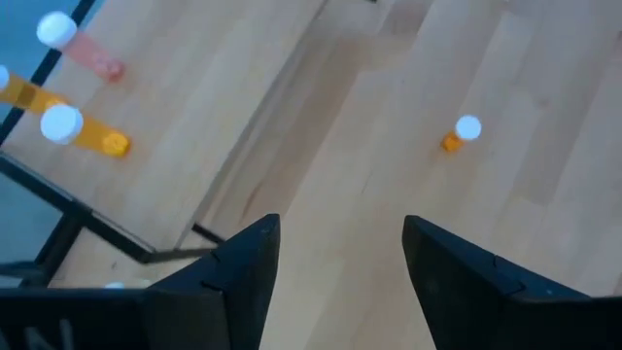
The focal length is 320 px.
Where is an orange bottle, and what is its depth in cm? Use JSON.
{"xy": [70, 127], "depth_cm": 21.9}
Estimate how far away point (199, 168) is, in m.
0.268
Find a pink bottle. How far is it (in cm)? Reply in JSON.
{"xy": [59, 34], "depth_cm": 23.2}
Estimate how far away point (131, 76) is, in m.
0.290
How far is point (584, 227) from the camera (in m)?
0.367
